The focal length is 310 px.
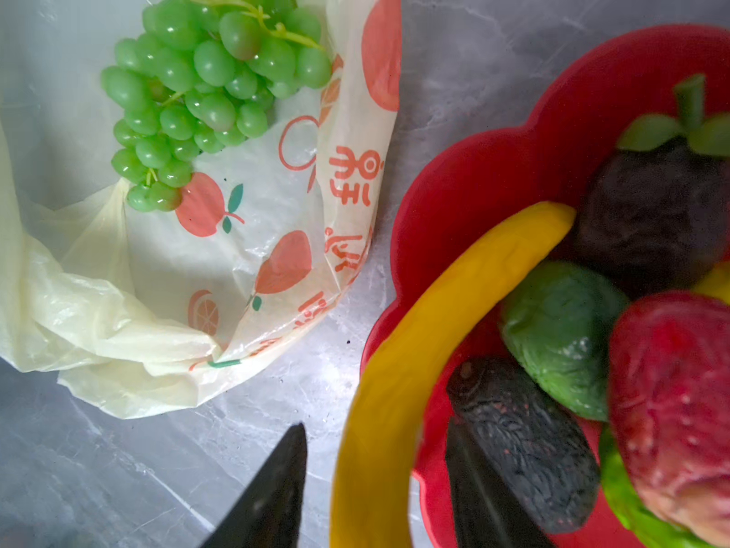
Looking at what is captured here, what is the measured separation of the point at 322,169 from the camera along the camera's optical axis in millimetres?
143

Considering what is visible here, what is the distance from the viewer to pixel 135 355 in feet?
0.611

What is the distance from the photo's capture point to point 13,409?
0.299 metres

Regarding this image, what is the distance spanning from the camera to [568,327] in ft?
0.418

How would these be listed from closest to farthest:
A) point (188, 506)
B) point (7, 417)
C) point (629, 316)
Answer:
point (629, 316) < point (188, 506) < point (7, 417)

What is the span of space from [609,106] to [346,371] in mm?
191

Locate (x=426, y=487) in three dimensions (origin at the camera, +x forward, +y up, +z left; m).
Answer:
(0.155, -0.099, -0.031)

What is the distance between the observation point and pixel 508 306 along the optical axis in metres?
0.145

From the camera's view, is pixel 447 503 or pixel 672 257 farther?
pixel 672 257

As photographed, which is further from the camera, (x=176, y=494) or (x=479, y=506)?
(x=176, y=494)

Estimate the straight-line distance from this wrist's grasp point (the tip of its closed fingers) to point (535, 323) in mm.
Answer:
87

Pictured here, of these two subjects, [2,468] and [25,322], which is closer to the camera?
[25,322]

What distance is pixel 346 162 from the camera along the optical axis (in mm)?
137

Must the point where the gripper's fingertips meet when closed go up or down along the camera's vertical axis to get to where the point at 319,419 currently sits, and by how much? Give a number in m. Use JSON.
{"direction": "down", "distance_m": 0.048}

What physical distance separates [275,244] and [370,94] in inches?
4.53

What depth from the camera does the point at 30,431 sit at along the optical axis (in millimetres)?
297

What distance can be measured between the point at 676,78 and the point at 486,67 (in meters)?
0.082

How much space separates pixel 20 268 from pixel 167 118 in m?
0.123

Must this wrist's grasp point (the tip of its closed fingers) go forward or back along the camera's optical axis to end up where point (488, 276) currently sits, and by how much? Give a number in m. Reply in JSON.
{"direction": "forward", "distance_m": 0.020}

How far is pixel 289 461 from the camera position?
0.270 ft

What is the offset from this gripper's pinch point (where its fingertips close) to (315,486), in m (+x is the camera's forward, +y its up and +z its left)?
(0.133, -0.097, 0.038)

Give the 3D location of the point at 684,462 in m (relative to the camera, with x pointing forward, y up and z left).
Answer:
(0.088, -0.051, -0.092)

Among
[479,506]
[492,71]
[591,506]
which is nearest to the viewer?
[479,506]

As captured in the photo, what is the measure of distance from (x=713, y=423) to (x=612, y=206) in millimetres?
72

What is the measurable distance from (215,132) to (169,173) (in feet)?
0.153

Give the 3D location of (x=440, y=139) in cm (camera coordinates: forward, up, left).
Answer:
(17.8, 7.3, -4.4)

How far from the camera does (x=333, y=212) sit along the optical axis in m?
0.145
